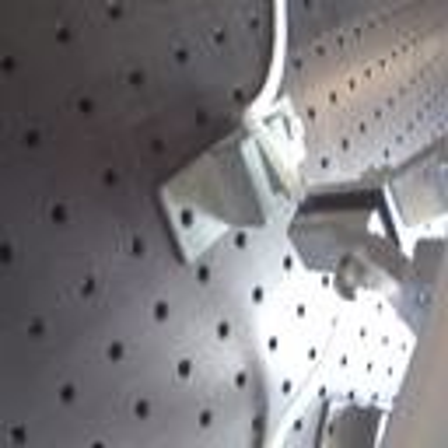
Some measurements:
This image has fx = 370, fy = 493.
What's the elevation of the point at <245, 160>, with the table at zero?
about 2.8 cm
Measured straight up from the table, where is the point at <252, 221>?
about 2.1 cm
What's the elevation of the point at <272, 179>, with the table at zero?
about 1.7 cm
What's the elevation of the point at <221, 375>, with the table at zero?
about 0.0 cm
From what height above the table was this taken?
about 14.4 cm
